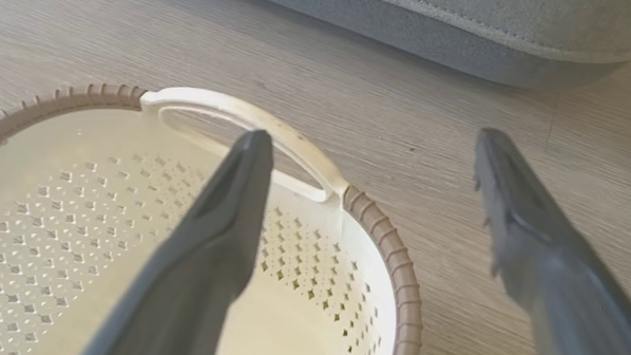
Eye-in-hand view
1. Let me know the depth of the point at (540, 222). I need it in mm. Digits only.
77
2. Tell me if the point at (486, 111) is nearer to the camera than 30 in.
Yes
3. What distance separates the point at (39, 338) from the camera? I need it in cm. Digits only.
34.8
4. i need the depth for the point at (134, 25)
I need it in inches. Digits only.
19.5
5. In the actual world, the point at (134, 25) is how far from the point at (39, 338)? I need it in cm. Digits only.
27.8
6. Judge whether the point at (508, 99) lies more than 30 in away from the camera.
No
